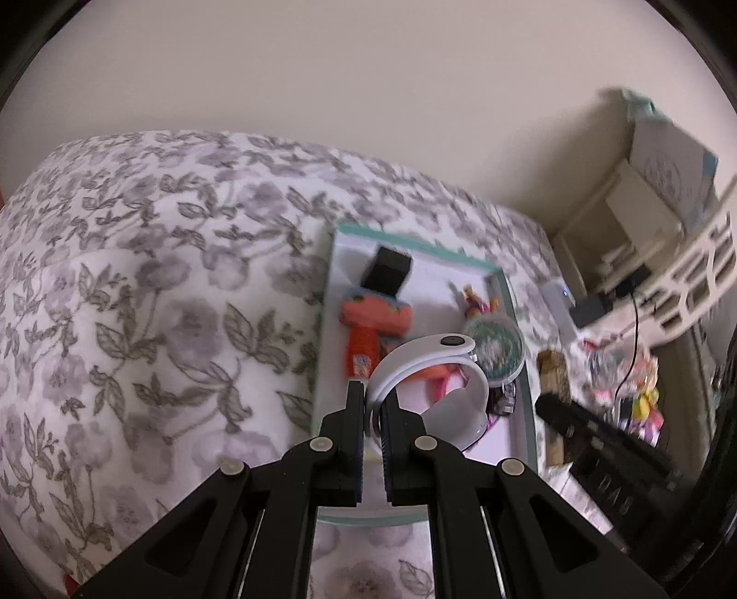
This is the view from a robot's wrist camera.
In this photo, of the surface at <462, 260> and the surface at <390, 398>, the one closer to the camera is the surface at <390, 398>.
In this photo, of the surface at <165, 390> and the surface at <402, 443>, the one closer to the camera is the surface at <402, 443>.
In this photo, of the surface at <549, 173> and the surface at <153, 250>, the one closer to the camera is the surface at <153, 250>.
The 3D distance between the surface at <390, 398> and the surface at <165, 390> comes to 21.0 centimeters.
